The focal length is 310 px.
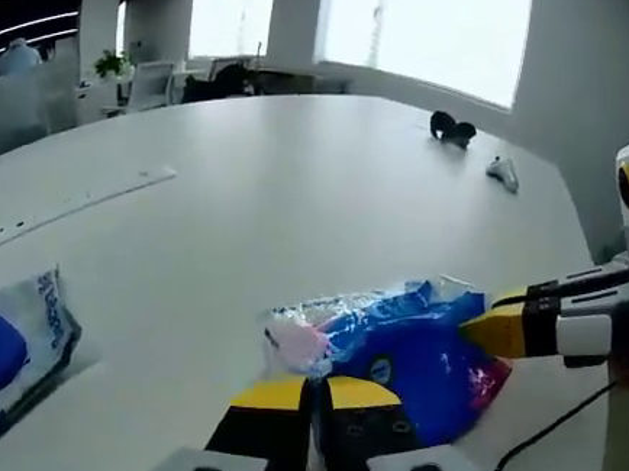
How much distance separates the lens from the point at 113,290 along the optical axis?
0.672 ft

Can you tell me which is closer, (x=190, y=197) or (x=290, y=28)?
(x=190, y=197)

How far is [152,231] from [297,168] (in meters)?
0.245

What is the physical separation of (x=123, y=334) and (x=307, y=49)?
290.8 cm

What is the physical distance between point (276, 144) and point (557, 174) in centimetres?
108.1

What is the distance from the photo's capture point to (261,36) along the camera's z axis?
2.824m

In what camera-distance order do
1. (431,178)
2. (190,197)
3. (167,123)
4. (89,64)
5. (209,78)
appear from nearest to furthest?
(190,197) → (431,178) → (167,123) → (209,78) → (89,64)

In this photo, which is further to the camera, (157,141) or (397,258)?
(157,141)

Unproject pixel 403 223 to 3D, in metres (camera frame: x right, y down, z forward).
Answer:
(0.106, -0.014, 0.356)

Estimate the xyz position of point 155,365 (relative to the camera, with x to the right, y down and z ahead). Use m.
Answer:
(-0.098, 0.080, 0.160)

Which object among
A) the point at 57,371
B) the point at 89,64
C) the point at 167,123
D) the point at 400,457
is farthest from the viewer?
the point at 89,64

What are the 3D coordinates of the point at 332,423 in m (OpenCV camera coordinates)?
(0.006, 0.054, 0.077)

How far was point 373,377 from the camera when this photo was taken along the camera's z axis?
13.4 centimetres

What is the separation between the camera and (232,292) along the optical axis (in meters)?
0.227

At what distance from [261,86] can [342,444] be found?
289.7cm

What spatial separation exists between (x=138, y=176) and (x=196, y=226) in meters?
0.180

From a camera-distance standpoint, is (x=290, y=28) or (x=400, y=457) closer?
(x=400, y=457)

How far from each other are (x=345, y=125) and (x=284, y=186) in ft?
1.524

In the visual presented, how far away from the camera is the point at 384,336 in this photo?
141 mm

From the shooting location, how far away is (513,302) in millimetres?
157

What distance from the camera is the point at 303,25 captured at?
2.390 m

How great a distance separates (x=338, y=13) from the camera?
2.222 metres

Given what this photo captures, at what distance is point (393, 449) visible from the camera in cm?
6.2
